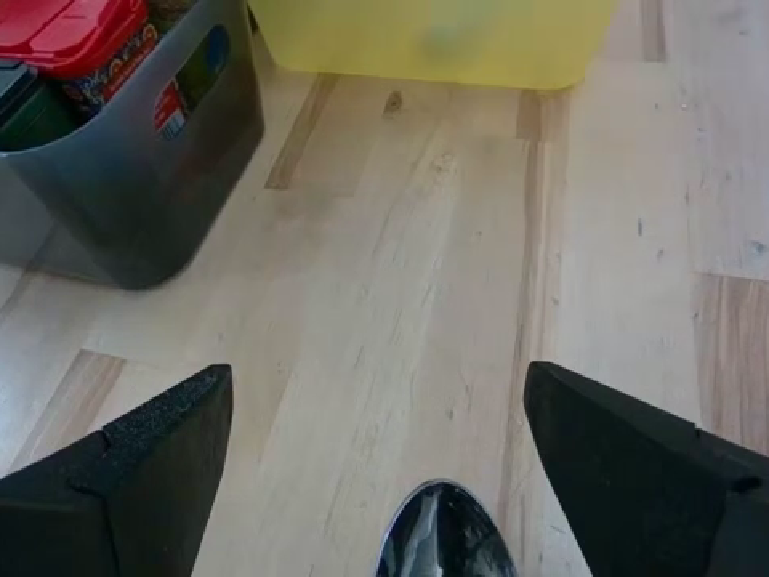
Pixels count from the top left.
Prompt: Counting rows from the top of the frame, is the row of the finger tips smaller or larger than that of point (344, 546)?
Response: smaller

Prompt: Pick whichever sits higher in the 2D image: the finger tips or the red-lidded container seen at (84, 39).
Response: the red-lidded container seen at (84, 39)

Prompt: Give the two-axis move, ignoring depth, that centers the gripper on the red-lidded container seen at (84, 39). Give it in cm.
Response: left by 9.3 cm and up by 7.7 cm

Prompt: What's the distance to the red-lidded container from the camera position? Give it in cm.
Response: 17.1 cm

